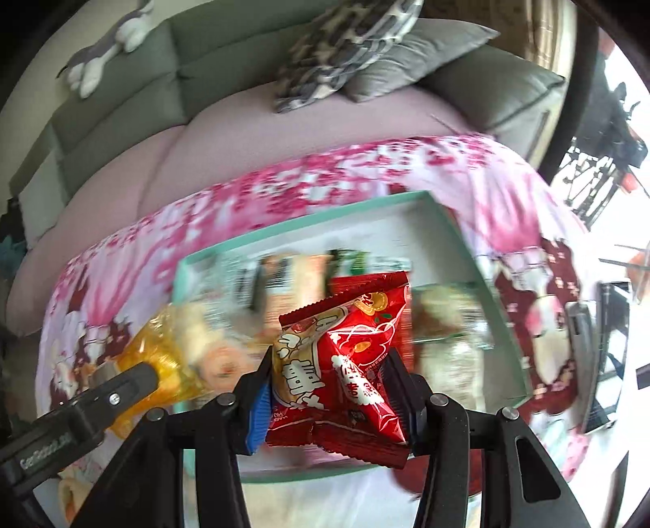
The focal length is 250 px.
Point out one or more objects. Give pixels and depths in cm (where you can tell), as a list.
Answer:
- yellow packet (171, 349): 13.3 cm
- plush toy (110, 45)

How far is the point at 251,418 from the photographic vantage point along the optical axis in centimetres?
6.8

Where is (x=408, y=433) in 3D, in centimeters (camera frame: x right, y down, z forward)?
(2.5, 4.6, 6.6)

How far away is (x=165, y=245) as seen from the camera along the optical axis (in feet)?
1.002

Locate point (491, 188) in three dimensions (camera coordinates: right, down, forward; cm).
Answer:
(22.4, -13.6, 27.2)

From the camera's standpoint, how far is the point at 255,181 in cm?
33.5

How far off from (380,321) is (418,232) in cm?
18.4

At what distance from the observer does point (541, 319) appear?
0.615ft

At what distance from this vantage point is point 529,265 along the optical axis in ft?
0.705

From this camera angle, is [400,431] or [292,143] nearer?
[400,431]

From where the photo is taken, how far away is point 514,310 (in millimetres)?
198

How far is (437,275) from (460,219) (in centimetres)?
8.9

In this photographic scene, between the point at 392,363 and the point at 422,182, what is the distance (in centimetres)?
27.6

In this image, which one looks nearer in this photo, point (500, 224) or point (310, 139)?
point (500, 224)

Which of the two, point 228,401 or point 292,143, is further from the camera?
point 292,143

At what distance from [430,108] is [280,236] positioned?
419mm

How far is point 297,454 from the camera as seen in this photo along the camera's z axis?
173 millimetres

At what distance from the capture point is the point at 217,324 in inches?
7.17
